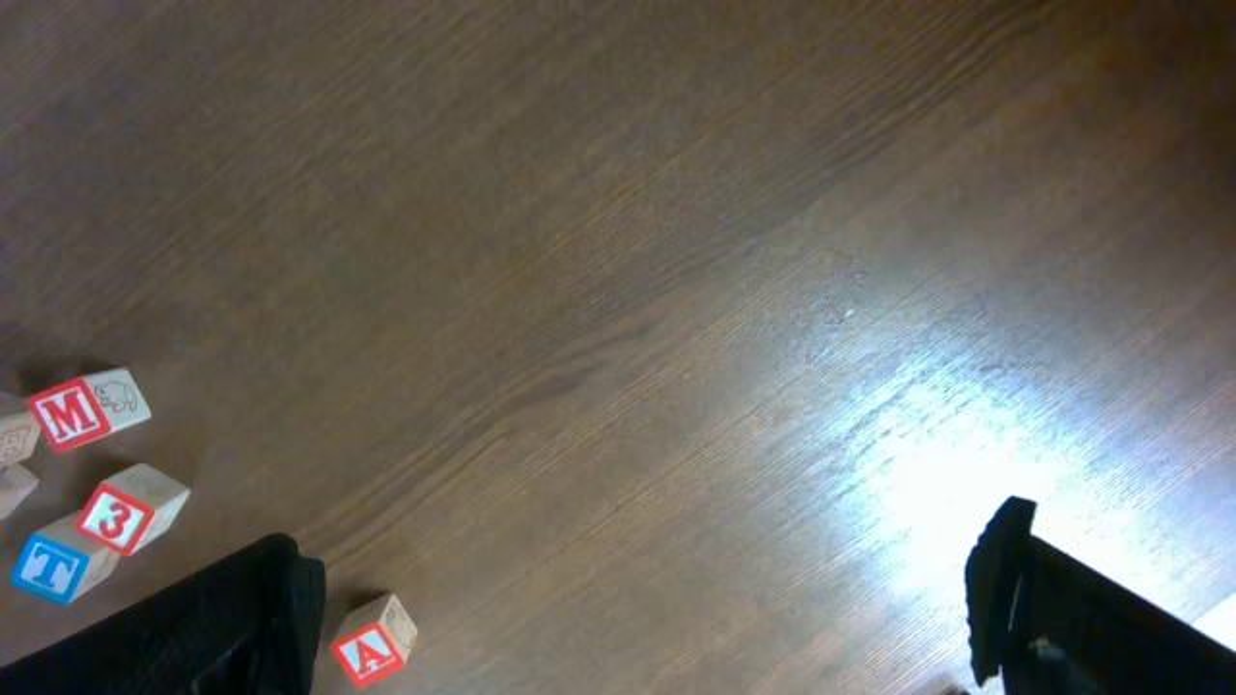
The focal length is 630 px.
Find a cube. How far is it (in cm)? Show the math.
Pixel: (140, 499)
Edges: (99, 487), (165, 531)
Apparent size = sqrt((165 - 99)**2 + (531 - 487)**2) = 79 px
Actual size ~ 3.8 cm
Depth = focal length * actual size / apparent size = 630 * 3.8 / 79 = 30.3 cm
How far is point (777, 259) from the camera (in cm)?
35.0
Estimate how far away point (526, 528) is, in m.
0.36
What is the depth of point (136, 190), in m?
0.32
